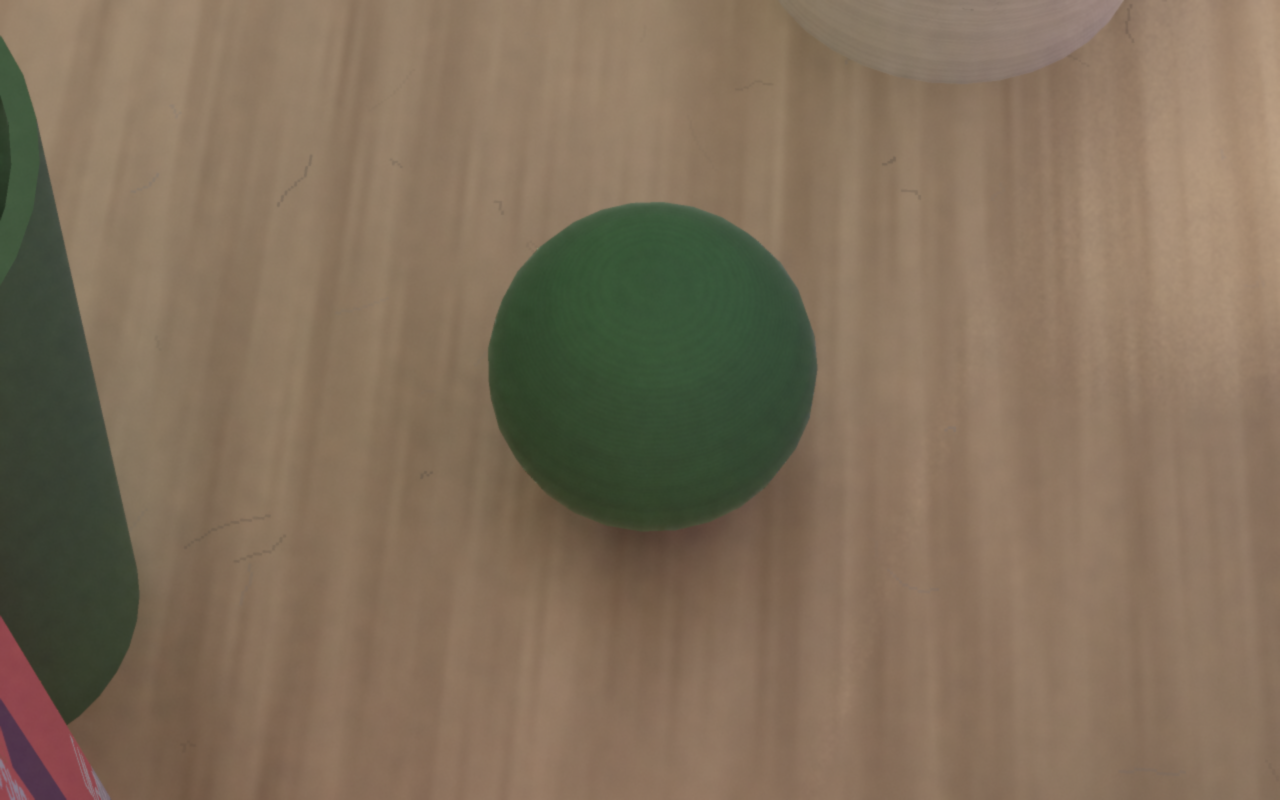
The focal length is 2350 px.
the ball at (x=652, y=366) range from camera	31.7 cm
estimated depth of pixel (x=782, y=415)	32.7 cm
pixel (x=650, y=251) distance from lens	32.3 cm
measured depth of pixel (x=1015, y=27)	37.7 cm
